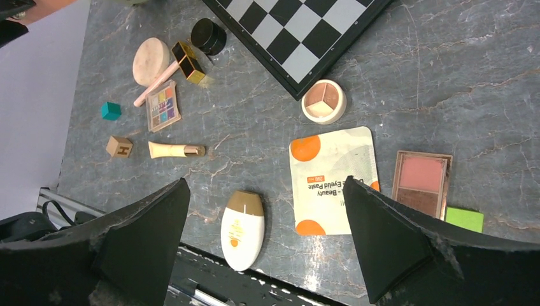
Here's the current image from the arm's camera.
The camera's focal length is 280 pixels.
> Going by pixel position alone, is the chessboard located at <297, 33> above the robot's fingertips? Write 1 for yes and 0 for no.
1
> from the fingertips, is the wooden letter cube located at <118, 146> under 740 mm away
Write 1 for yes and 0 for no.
1
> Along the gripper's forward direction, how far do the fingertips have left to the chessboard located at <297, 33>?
24 cm
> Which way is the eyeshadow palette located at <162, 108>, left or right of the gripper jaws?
Left
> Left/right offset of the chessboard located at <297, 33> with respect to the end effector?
Right by 4 cm
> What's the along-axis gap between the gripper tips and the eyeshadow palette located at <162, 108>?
28 cm
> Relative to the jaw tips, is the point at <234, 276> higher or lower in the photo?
Lower
